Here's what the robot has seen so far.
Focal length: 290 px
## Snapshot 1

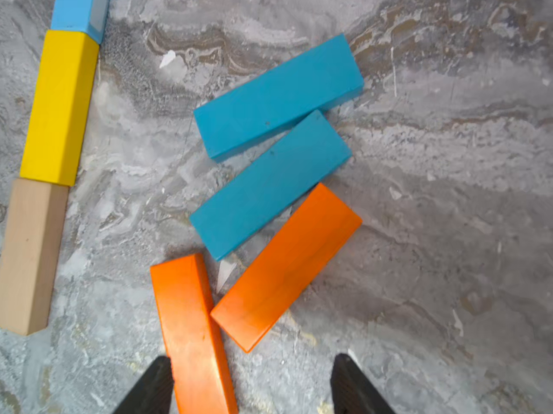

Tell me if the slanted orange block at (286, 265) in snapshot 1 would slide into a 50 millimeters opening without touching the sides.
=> yes
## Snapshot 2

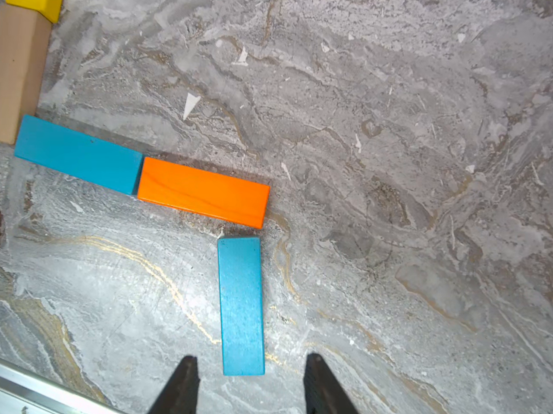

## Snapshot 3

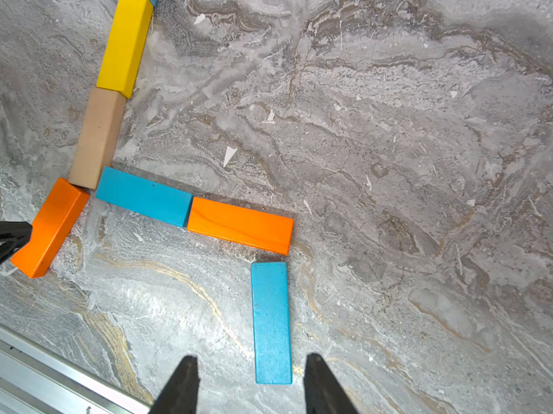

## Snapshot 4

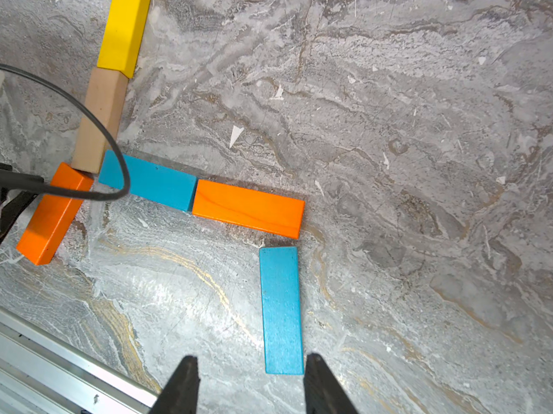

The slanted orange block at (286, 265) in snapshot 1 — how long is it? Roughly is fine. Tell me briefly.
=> Probably 90 millimeters.
